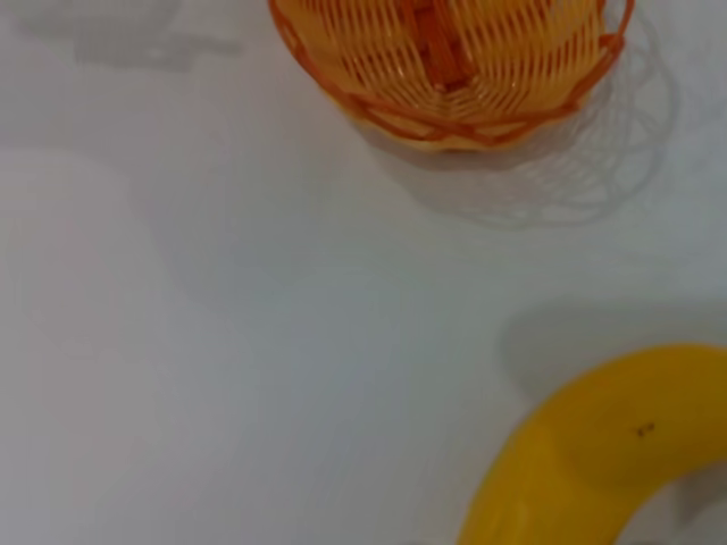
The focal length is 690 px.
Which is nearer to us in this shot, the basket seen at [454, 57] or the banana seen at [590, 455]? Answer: I'd say the banana.
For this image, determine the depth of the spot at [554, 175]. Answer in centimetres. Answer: Estimated at 25.0 cm.
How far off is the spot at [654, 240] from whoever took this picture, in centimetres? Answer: The spot at [654, 240] sits about 23.5 cm away.
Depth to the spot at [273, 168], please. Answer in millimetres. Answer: Close to 267 mm.
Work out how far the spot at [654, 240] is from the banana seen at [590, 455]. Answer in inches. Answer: I get 3.3 in.
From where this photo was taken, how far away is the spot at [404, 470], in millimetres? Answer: Maybe 213 mm.
